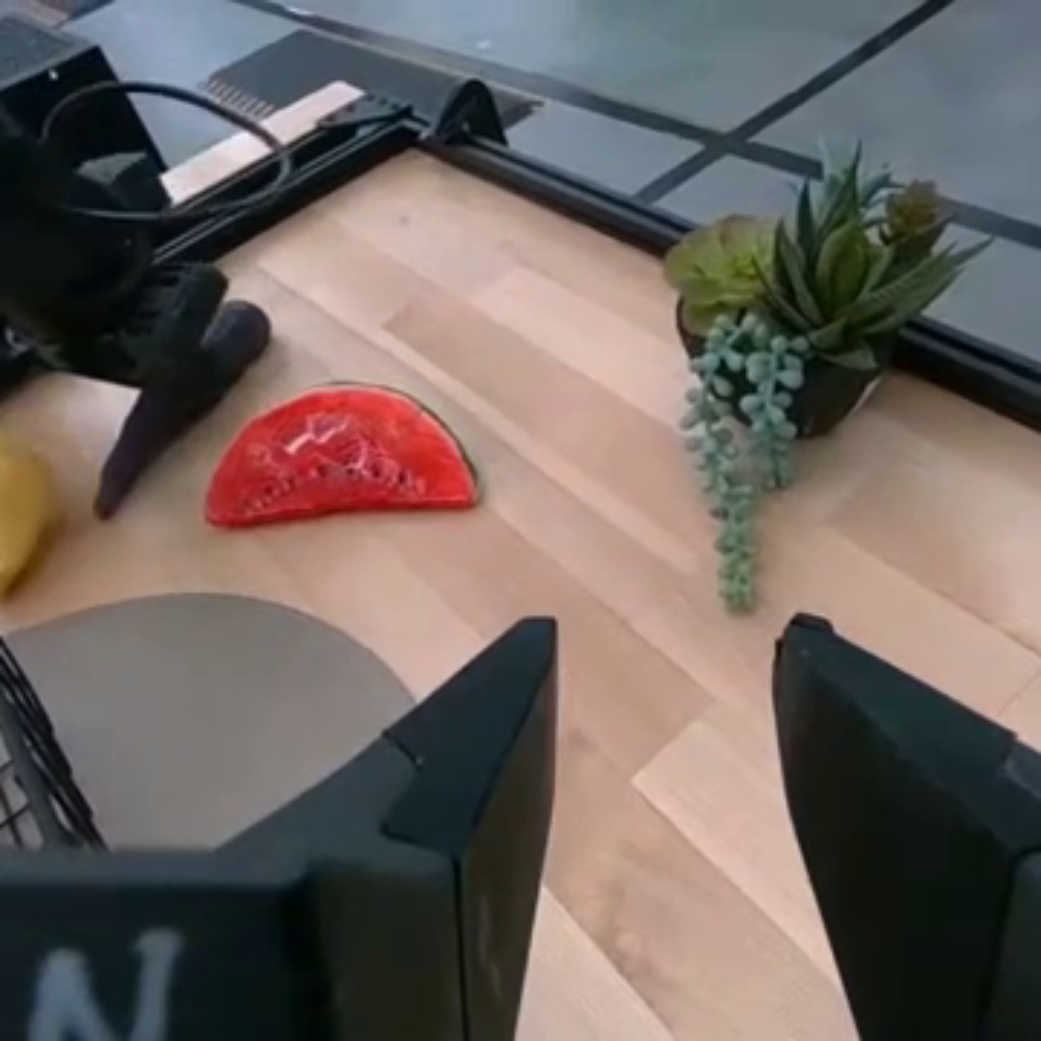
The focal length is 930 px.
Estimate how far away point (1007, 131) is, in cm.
218.6
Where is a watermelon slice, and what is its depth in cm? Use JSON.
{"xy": [351, 449], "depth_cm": 48.3}
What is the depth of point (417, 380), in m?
0.557
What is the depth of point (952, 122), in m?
2.266
